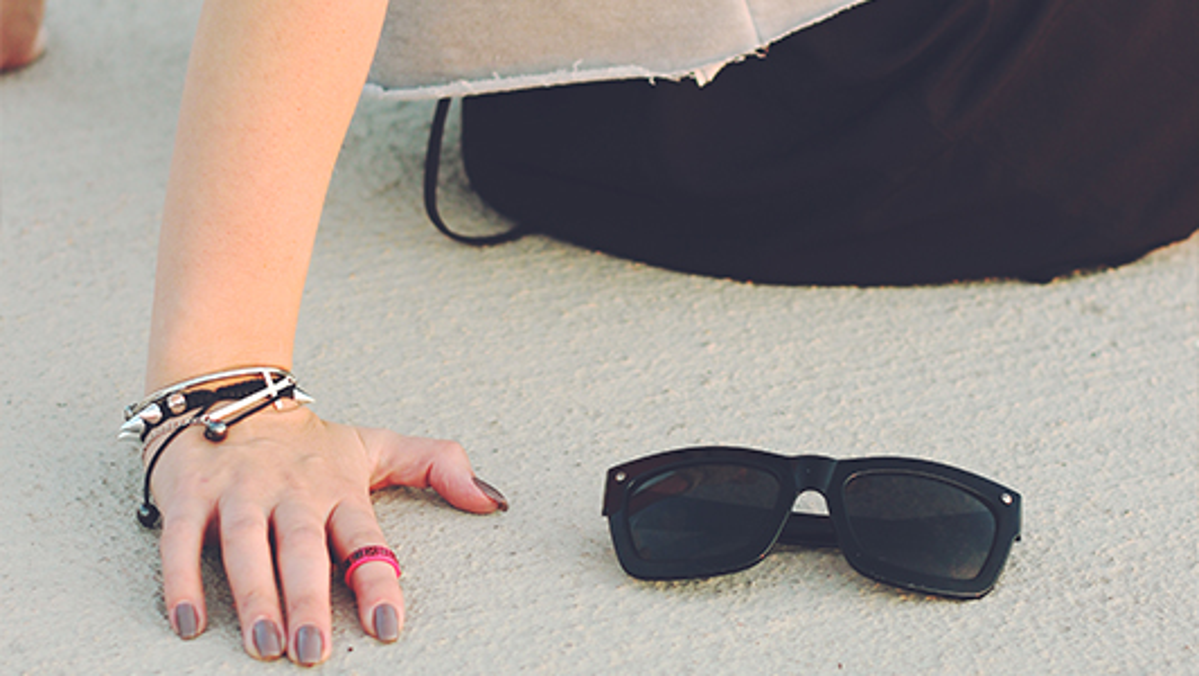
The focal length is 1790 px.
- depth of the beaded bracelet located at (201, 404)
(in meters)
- 0.622 m
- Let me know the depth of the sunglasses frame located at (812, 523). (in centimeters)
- 62.7 cm
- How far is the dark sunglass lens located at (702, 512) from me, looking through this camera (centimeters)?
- 61.7 cm
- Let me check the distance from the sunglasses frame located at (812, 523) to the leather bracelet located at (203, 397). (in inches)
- 8.5 in
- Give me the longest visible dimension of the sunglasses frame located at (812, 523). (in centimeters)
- 14.4 cm
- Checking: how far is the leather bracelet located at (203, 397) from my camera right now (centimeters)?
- 62.3 cm
